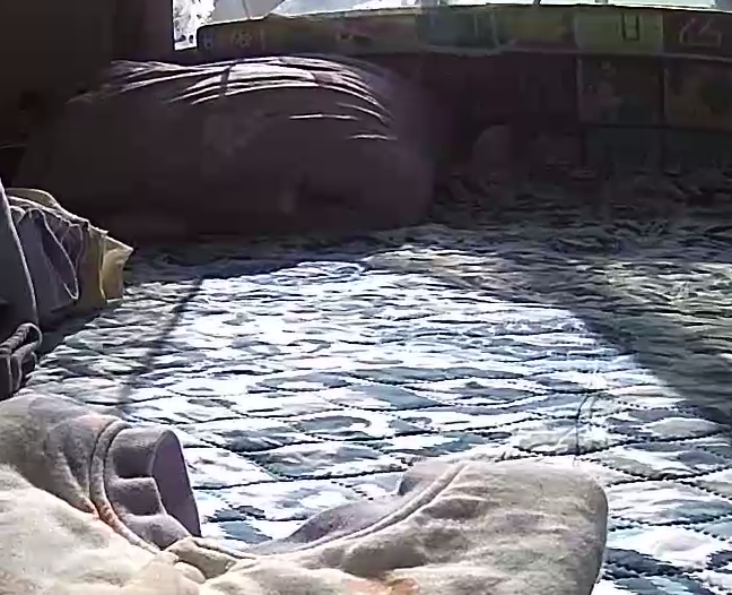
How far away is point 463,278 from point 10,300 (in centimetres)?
49.0

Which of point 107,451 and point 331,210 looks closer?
point 107,451

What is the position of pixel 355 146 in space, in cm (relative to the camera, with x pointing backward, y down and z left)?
(-135.2, -24.5, 1.5)

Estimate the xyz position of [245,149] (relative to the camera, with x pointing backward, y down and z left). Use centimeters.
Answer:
(-131.5, -23.6, 18.6)

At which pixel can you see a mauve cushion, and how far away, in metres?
[247,147], 1.316 metres

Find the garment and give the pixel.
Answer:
(293, 577)

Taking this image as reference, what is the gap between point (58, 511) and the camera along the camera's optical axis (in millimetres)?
203

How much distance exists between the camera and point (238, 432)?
0.47 meters

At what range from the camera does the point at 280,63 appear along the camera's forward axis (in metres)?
1.55

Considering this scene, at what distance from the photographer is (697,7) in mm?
1559

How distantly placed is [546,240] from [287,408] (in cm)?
80.6

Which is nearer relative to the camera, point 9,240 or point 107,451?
point 107,451

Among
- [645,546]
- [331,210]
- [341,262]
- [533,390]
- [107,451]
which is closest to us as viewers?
[107,451]

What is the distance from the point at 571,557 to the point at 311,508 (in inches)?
8.67

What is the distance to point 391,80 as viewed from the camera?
64.76 inches

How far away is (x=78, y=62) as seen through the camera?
2016 millimetres

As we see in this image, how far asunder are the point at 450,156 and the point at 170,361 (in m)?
1.27

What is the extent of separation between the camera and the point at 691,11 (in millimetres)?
1561

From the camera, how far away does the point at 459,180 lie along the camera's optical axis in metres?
1.79
